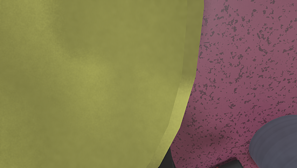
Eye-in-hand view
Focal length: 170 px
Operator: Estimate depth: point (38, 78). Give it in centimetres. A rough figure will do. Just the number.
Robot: 8
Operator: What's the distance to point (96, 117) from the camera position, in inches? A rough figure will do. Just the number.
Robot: 3
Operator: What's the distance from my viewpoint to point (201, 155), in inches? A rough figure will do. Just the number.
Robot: 4
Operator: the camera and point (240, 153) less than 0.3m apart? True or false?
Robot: True
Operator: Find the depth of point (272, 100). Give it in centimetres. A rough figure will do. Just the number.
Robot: 10
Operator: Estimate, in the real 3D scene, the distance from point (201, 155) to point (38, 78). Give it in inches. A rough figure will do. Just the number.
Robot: 4
